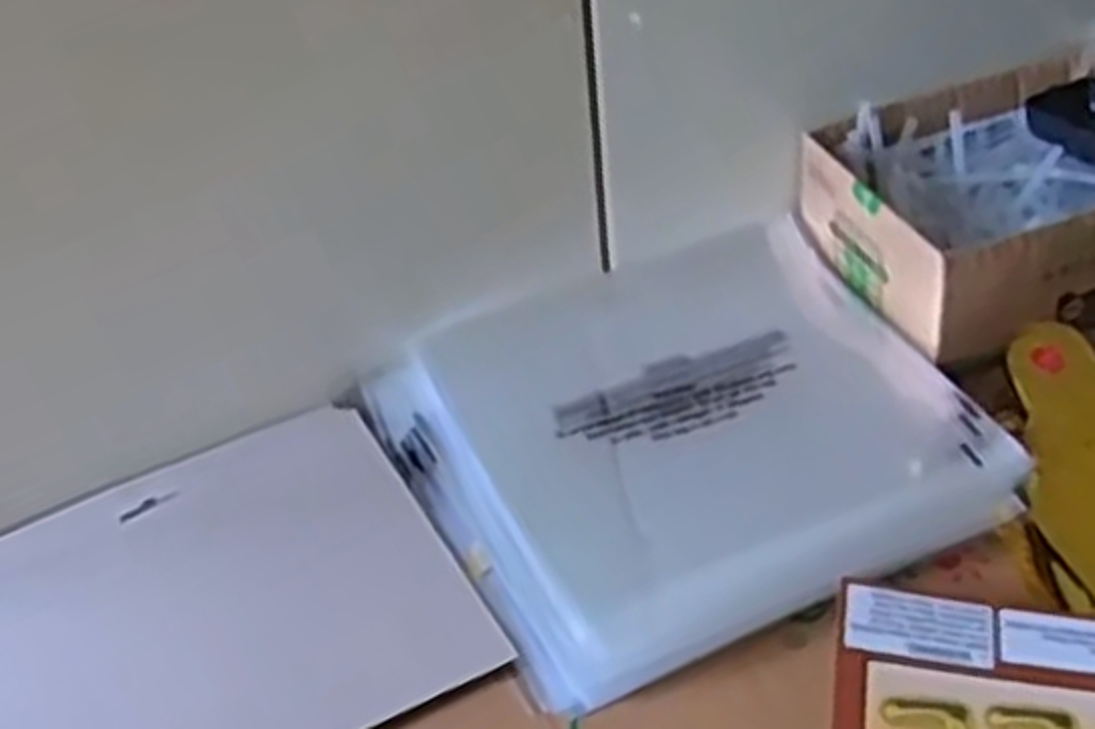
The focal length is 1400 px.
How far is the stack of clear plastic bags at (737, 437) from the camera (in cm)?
62.2
